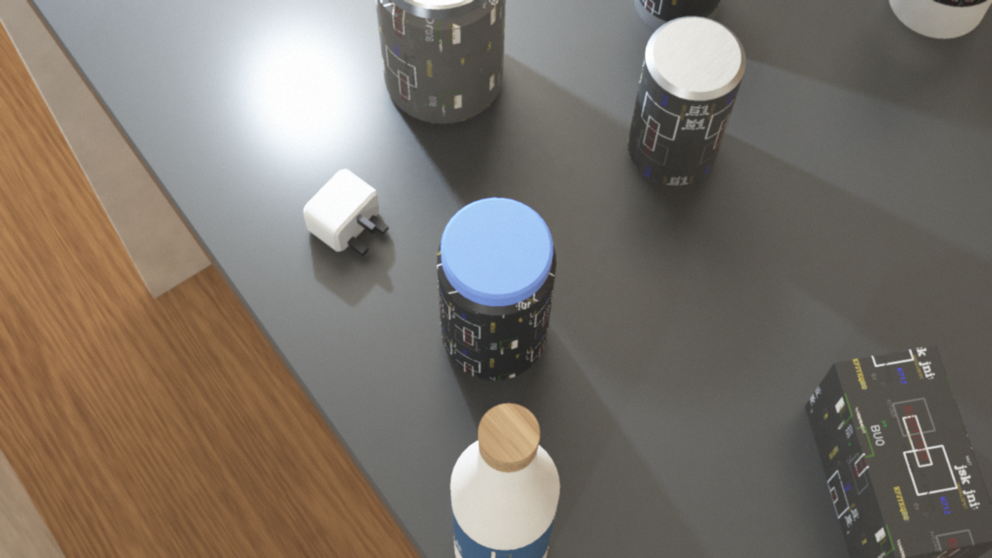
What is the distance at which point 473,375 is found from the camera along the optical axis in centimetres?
89.0

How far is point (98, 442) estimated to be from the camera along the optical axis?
1819 mm

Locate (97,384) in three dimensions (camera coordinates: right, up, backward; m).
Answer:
(-0.561, -0.149, -1.854)

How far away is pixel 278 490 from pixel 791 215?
103.9cm

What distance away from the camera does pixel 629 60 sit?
100.7 cm

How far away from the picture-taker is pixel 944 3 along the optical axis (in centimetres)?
98.2

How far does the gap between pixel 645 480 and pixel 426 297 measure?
0.197 meters

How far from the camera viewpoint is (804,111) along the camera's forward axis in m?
0.989

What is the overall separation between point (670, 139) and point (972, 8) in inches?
10.77

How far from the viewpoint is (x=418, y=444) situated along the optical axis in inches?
34.49

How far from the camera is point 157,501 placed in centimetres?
178.5

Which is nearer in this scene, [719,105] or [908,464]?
[908,464]

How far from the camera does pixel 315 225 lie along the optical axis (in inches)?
35.99

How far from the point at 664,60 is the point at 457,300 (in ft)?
0.708

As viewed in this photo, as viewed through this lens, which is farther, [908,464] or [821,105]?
[821,105]

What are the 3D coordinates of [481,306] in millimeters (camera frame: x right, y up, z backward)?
(-9, -16, -788)

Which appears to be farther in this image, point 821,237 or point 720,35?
point 821,237

